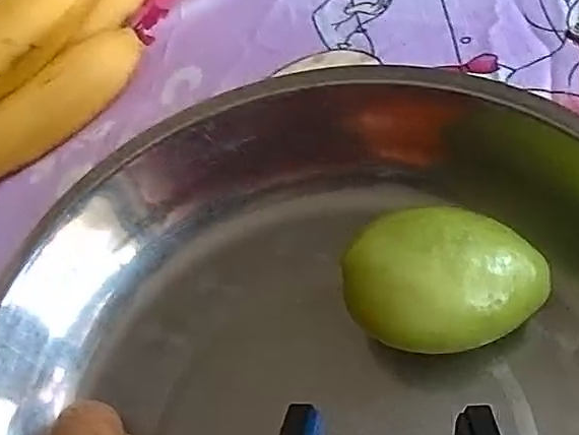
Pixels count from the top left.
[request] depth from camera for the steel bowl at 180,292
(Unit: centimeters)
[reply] 20.1 cm
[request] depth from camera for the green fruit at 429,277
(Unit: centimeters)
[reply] 15.3 cm
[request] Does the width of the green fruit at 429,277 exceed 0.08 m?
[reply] no
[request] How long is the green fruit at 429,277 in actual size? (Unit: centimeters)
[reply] 5.4 cm
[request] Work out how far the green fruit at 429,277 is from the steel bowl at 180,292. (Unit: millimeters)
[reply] 93 mm
